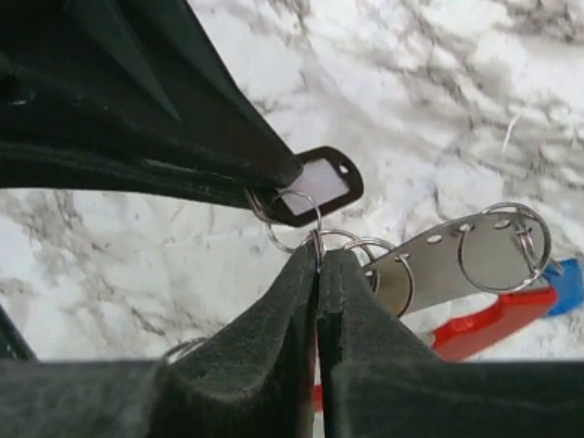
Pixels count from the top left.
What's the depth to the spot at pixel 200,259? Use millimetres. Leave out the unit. 382
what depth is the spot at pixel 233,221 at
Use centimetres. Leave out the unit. 38.3
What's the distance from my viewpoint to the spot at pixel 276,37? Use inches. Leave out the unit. 16.6
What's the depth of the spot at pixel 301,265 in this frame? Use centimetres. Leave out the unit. 12.6
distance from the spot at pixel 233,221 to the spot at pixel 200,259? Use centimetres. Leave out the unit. 3.2
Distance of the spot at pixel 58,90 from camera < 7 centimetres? no
